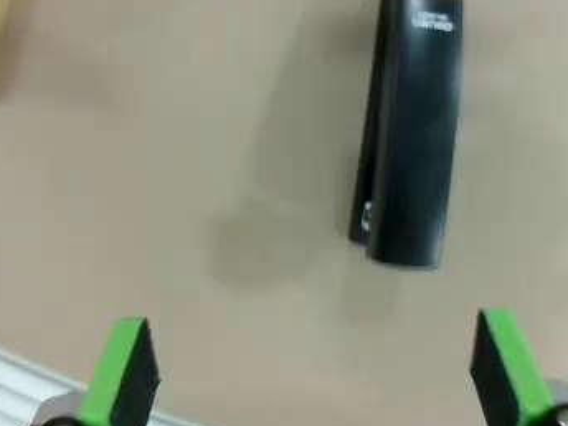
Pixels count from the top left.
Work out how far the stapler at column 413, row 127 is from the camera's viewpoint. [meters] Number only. 0.227
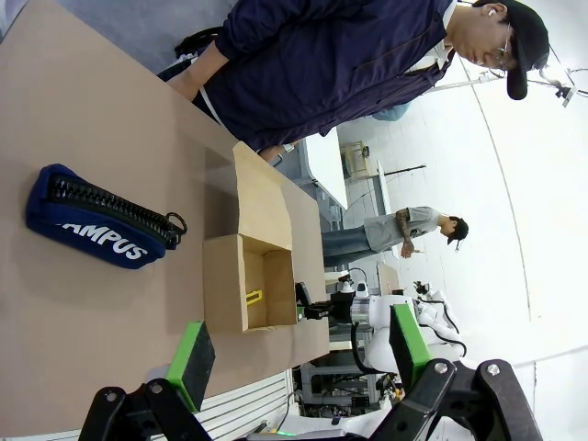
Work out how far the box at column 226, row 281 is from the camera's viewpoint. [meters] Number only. 0.597
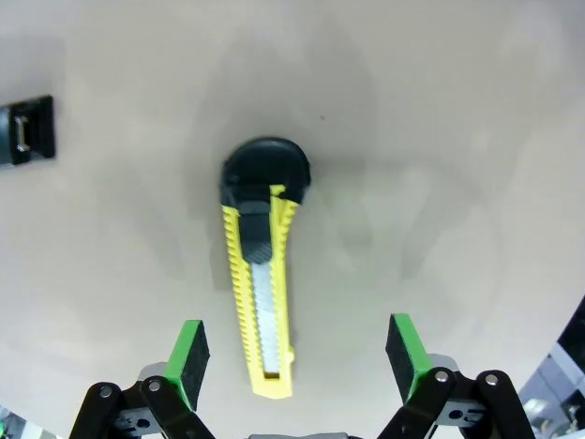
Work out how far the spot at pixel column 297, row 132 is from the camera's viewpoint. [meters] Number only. 0.139
